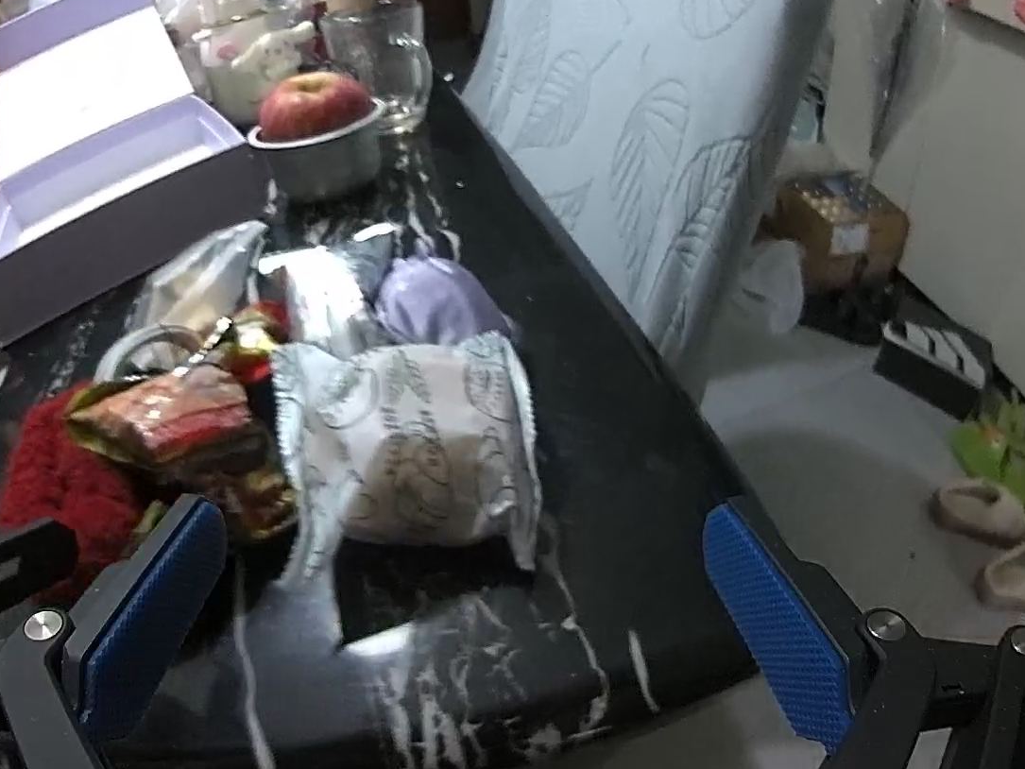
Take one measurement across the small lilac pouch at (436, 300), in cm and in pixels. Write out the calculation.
Physical size ~ 4.6 cm
Edge pixels: (377, 300), (492, 300)
Size in pixels = 492 - 377 = 115 px
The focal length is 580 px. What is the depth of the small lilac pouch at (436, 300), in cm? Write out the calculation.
Depth = focal length * physical size / size in pixels = 580 * 4.6 / 115 = 23.2 cm
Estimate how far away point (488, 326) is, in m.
0.224
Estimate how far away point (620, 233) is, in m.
0.448
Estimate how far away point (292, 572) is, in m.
0.156
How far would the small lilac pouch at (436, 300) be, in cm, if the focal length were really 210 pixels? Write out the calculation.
Depth = focal length * physical size / size in pixels = 210 * 4.6 / 115 = 8.4 cm
